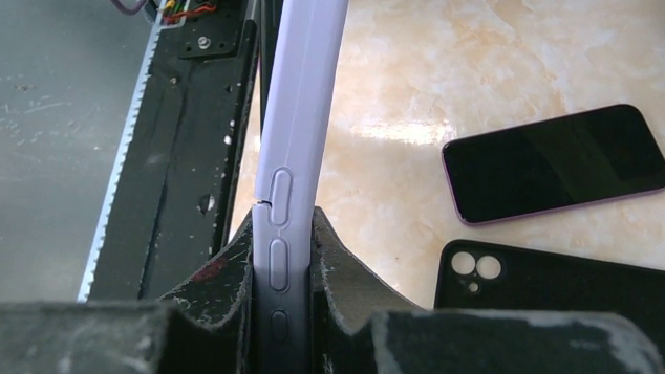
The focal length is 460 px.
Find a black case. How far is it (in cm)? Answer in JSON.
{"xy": [548, 281], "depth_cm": 31.0}
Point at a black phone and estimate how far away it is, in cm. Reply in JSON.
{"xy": [578, 158], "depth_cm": 33.3}
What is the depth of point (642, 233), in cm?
30.9
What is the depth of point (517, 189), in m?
0.337
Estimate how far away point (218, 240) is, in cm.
40.3
